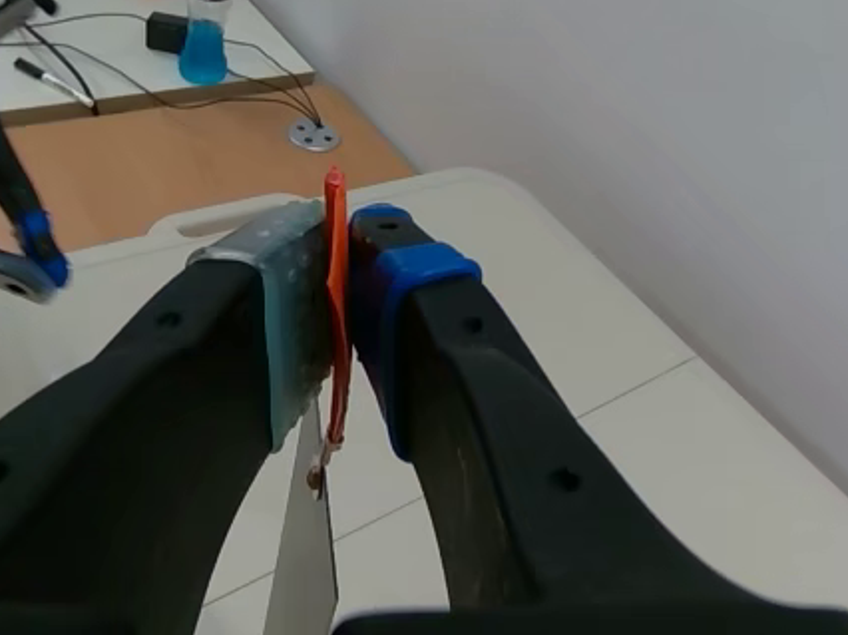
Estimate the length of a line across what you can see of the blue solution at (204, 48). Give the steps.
Real size: about 8.9 cm
Edges: (204, 20), (204, 84)
Size in the image = 84 - 20 = 64 px
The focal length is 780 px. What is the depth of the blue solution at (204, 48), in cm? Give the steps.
Distance = focal length * real size / size in the image = 780 * 8.9 / 64 = 108.5 cm
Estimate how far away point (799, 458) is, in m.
0.571
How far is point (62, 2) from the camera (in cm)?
119.0
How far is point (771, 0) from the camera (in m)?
0.641
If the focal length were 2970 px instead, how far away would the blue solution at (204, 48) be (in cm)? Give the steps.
Distance = focal length * real size / size in the image = 2970 * 8.9 / 64 = 413.0 cm
